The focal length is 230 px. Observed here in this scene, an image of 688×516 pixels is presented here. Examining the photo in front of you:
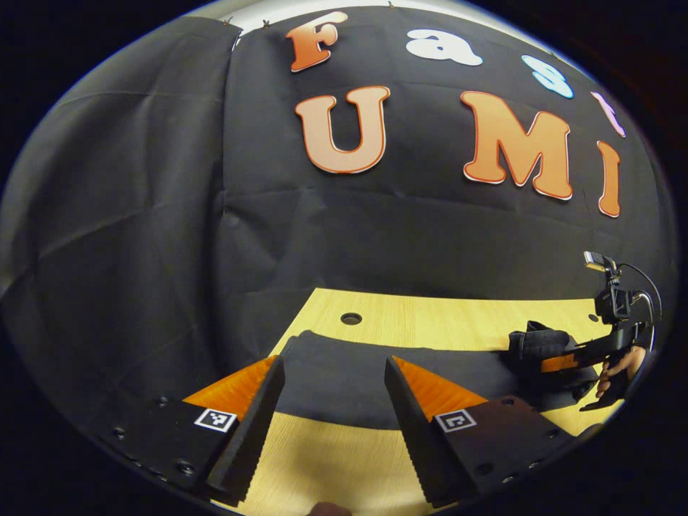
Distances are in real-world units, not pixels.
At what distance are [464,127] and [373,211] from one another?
38.0cm

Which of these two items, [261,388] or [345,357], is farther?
[345,357]

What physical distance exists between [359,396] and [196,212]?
2.272 ft

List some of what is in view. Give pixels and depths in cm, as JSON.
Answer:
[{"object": "table", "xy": [436, 322], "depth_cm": 54.0}, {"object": "jeans", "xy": [335, 380], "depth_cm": 36.6}]

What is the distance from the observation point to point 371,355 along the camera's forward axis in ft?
1.407

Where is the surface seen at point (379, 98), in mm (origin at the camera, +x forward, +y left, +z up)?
(472, -101, 488)

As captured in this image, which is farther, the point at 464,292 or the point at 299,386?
the point at 464,292

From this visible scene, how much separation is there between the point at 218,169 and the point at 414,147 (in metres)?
0.613

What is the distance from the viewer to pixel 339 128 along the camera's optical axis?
0.542 m

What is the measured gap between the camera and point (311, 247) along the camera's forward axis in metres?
0.713

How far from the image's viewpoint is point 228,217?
70.7cm

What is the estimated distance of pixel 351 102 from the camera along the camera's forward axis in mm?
495

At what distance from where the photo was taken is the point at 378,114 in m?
0.496

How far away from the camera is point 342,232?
668 mm

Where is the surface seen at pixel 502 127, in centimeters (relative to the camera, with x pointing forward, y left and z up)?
(40.1, -42.3, 39.3)

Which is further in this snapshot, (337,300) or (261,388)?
(337,300)

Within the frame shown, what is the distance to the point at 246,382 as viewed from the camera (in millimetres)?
106

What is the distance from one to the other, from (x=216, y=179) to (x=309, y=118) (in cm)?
37.3
